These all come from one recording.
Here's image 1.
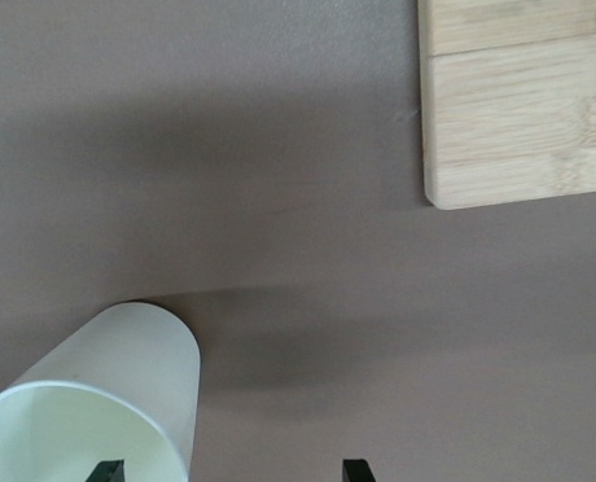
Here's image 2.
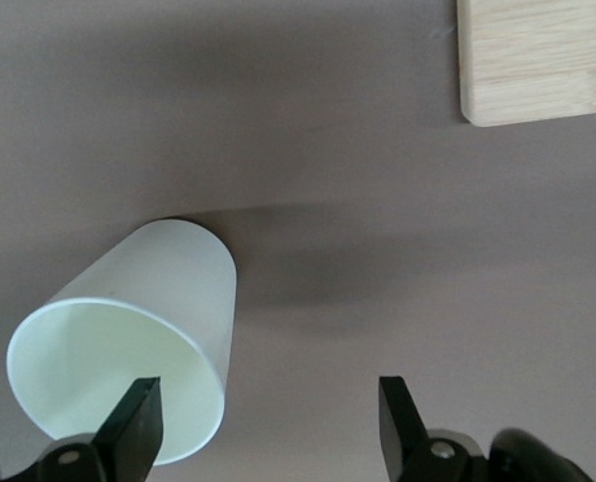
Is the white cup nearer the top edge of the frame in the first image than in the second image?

No

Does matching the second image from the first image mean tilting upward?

No

